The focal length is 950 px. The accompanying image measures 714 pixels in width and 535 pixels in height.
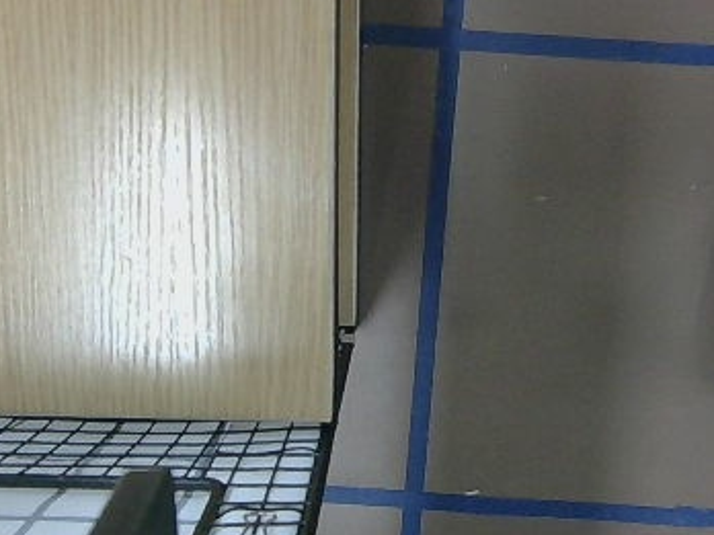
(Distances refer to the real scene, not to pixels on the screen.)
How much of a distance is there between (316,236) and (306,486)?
121 mm

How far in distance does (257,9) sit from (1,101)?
11.9 cm

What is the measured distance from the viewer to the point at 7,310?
0.43 meters

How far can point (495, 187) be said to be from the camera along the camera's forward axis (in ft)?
1.53

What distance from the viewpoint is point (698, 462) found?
0.48 m

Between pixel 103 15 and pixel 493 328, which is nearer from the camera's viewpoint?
pixel 103 15

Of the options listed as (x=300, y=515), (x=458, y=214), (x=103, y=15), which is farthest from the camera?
(x=458, y=214)

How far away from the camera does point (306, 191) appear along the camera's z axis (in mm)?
445

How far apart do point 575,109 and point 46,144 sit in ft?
0.81

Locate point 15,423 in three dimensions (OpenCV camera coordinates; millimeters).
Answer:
(-158, 72, 446)

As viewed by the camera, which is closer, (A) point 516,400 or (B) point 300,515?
(B) point 300,515

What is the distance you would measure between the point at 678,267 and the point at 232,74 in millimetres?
236

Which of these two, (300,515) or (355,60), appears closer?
(300,515)

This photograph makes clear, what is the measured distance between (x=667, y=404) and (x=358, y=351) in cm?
16.0

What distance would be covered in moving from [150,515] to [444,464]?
1.198ft

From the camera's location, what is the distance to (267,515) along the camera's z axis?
0.36m

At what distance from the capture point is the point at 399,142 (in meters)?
0.46

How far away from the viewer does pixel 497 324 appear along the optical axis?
47.6 cm

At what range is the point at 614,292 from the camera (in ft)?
1.55

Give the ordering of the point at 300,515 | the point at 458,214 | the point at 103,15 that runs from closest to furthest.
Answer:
the point at 300,515 < the point at 103,15 < the point at 458,214

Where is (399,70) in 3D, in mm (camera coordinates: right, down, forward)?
(21, -96, 460)

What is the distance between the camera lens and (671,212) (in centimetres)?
46.6

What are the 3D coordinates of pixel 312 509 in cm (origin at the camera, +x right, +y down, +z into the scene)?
(-1.7, 9.3, 36.4)
